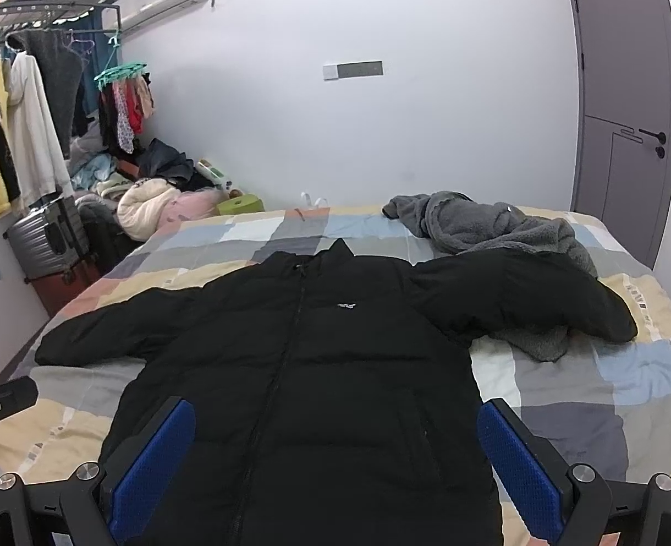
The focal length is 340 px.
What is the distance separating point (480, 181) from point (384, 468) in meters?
1.91

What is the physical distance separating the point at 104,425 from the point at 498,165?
2134 millimetres

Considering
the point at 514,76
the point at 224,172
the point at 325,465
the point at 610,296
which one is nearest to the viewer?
the point at 325,465

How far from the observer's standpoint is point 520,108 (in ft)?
5.20

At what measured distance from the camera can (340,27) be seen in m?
1.55

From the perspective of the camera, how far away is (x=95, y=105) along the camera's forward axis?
1550 millimetres

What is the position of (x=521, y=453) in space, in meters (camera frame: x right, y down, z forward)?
(0.052, 0.049, 0.074)

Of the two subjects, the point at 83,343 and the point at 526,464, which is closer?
the point at 526,464

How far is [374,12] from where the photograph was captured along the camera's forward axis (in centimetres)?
147.2

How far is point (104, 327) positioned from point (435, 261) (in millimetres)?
700

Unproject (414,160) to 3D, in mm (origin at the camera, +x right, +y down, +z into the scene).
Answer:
(464, -671, 1893)

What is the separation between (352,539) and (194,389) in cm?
32.8

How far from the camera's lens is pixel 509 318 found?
18.94 inches

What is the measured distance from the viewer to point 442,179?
75.39 inches

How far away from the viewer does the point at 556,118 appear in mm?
1551

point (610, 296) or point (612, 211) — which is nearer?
point (610, 296)

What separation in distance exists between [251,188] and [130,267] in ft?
4.12

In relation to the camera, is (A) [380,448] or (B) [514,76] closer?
(A) [380,448]

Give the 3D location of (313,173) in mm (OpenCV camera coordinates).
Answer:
(-133, -619, 2031)

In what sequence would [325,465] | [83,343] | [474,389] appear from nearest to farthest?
[325,465] < [474,389] < [83,343]

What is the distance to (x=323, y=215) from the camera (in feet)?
3.75

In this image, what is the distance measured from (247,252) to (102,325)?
0.47 metres

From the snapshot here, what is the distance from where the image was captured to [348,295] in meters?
0.65
